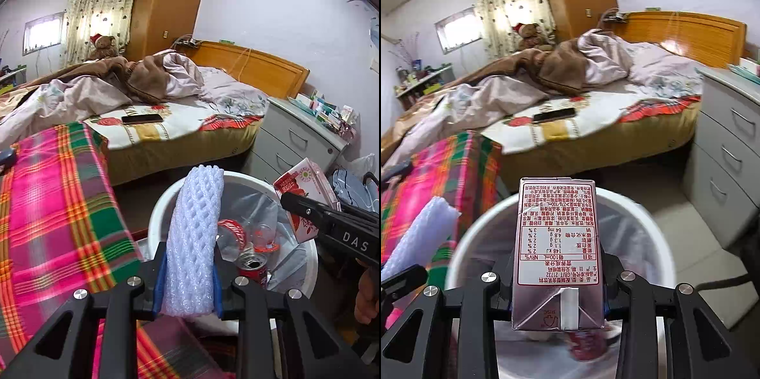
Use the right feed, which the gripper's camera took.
<question>Find the distance between the drink carton @ <558, 244> and the camera. Report lengths in meters.</question>
<answer>around 0.077 metres</answer>
<question>Please identify which of the surface at <531, 90> and the surface at <405, 109> is nearest the camera.</question>
<answer>the surface at <531, 90></answer>
<question>Checking: how far is the surface at <446, 245> from my camera right now (meters)?</question>
<answer>around 0.219 metres</answer>
<question>What's the depth of the surface at <571, 74> in this frame (meters)?</question>
<answer>around 0.768 metres</answer>
<question>I'd like the distance from the camera to the surface at <405, 278>. Report lengths in meters.</question>
<answer>around 0.095 metres</answer>
